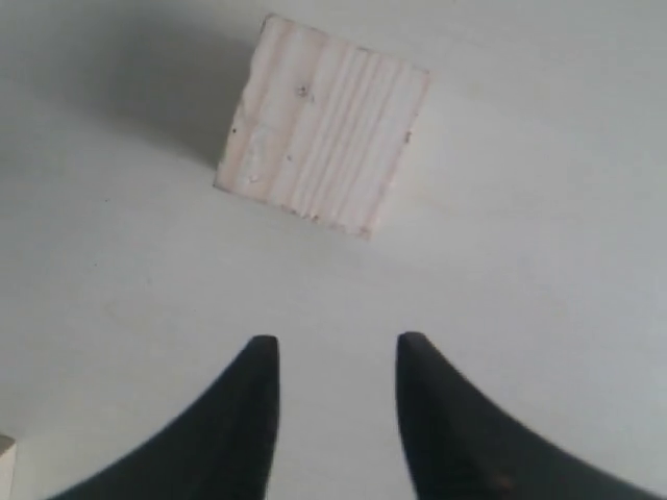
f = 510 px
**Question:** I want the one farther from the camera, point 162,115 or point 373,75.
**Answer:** Point 162,115.

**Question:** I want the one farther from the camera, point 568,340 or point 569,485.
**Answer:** Point 568,340.

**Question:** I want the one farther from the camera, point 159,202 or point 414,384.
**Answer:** Point 159,202.

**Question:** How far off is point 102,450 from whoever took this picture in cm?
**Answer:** 20.3 centimeters.

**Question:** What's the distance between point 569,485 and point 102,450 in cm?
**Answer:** 19.2 centimeters.

